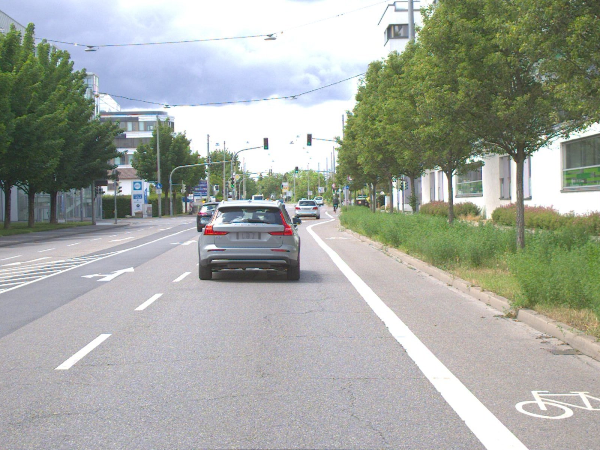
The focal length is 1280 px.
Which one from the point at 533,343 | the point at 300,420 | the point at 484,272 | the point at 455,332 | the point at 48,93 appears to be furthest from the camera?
the point at 48,93

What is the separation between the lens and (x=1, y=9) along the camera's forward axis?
68.6m

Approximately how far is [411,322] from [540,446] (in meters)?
7.54

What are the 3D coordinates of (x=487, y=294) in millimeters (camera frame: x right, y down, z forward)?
(2869, 1053, 19712)

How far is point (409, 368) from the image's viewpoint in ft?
37.3

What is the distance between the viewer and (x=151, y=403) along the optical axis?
9.26 m

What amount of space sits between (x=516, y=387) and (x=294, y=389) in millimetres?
1761

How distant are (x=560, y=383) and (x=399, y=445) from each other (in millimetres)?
3051

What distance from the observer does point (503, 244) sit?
2736 centimetres

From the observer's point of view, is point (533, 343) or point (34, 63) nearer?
point (533, 343)

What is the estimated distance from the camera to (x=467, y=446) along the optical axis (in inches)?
308

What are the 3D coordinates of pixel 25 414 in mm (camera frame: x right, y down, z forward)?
(-1928, 1318, 8986)

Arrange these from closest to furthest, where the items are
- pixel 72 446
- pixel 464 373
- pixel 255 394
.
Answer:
pixel 72 446 < pixel 255 394 < pixel 464 373

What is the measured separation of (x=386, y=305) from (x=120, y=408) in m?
8.81

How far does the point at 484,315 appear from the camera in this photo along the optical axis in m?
16.4

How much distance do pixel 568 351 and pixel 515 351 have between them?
1.68 ft

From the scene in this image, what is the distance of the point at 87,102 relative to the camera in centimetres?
7769

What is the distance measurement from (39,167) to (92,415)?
218 feet

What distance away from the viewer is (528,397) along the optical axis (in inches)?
386

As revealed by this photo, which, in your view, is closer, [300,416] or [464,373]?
[300,416]

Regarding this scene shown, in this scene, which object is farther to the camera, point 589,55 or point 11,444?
point 589,55

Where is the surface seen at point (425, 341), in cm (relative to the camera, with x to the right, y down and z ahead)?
(132, 122, 1359)

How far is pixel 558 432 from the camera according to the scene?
8.30 metres
